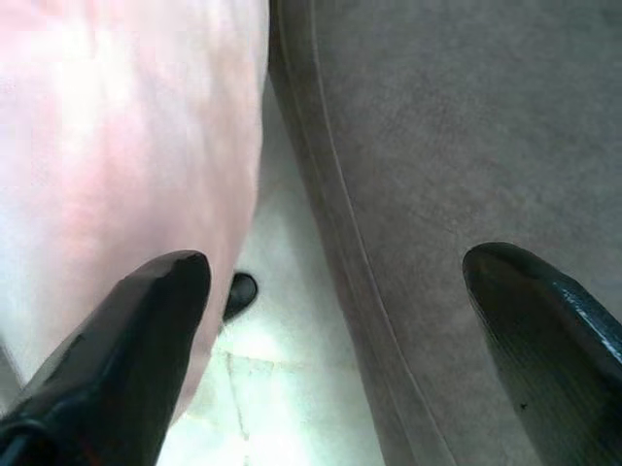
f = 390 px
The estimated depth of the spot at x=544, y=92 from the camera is 0.270 m.
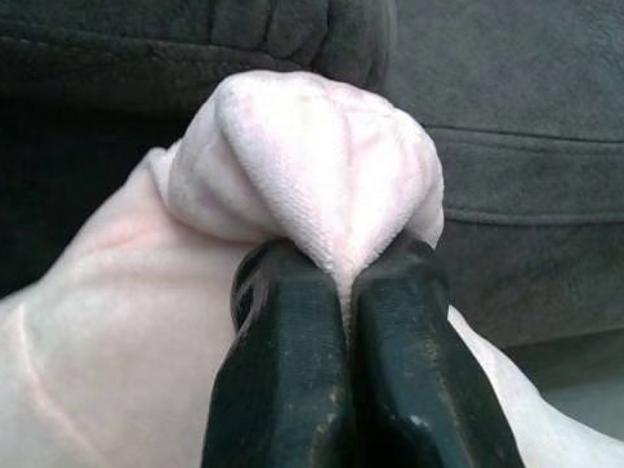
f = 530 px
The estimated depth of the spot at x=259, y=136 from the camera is 0.091 m.
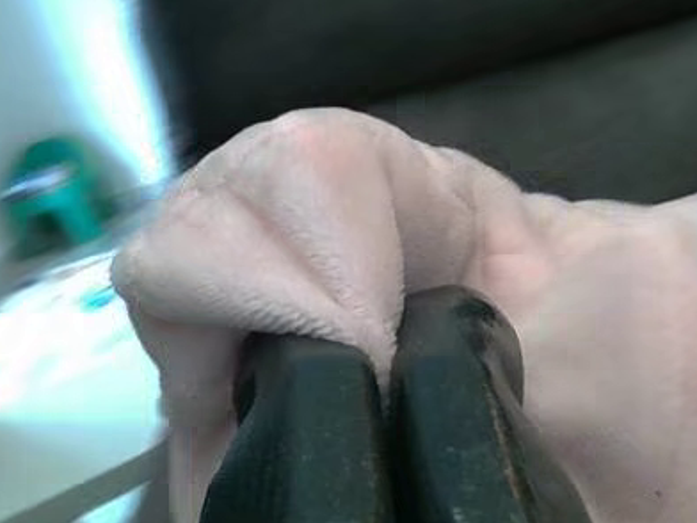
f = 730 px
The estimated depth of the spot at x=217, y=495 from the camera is 0.064 m.
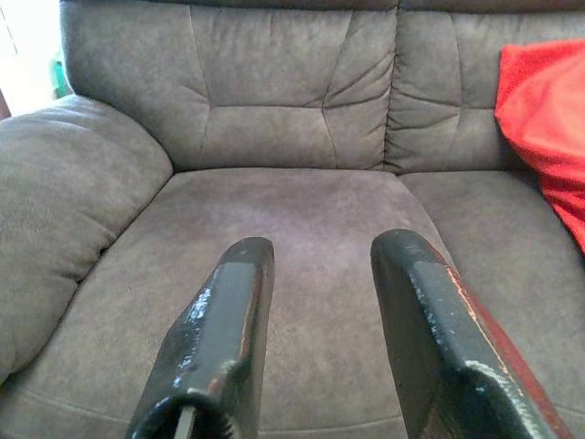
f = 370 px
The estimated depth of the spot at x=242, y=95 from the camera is 0.716 m.
